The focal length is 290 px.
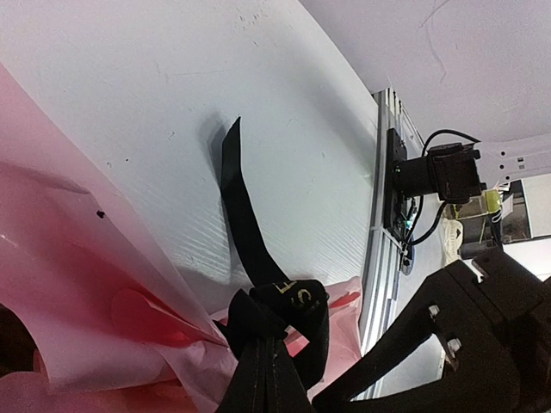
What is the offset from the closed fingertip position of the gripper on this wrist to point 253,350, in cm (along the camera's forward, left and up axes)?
(-1.1, 0.5, 0.6)

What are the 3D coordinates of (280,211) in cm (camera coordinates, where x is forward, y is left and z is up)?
(27.0, -1.1, -0.9)

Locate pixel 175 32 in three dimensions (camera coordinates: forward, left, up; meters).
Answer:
(0.213, 0.079, 0.144)

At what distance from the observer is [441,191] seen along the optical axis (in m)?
0.387

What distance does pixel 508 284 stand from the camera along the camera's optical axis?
2.97 inches

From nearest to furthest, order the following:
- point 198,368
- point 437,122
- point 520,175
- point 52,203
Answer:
point 52,203, point 198,368, point 520,175, point 437,122

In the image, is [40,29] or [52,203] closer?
[52,203]

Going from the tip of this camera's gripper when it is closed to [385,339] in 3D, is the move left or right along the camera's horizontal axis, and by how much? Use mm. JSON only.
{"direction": "right", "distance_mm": 47}

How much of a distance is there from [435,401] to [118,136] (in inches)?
8.23

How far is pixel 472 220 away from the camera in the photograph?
0.881 metres

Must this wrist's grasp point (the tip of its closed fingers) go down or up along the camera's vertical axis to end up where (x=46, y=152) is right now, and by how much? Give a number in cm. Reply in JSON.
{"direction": "up", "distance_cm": 6.9}

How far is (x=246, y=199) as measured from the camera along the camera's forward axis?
240 mm

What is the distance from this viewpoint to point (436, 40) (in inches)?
15.43

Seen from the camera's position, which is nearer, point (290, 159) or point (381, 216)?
point (290, 159)

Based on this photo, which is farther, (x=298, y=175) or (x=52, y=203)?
(x=298, y=175)

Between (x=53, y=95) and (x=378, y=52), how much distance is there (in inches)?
19.21

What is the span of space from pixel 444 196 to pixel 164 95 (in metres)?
0.393

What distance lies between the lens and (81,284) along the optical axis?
0.378ft

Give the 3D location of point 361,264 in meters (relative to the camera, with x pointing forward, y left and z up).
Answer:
(0.367, -0.122, -0.084)

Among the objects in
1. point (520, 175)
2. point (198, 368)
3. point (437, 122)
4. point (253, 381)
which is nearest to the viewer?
point (253, 381)

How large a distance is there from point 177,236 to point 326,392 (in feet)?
0.452

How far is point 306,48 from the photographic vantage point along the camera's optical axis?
1.184 feet

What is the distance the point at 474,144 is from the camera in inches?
13.25

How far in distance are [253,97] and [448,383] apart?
0.868 ft

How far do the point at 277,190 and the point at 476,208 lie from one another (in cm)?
69.0

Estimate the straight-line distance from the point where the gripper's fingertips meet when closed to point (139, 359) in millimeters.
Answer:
52

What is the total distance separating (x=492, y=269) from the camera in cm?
8.7
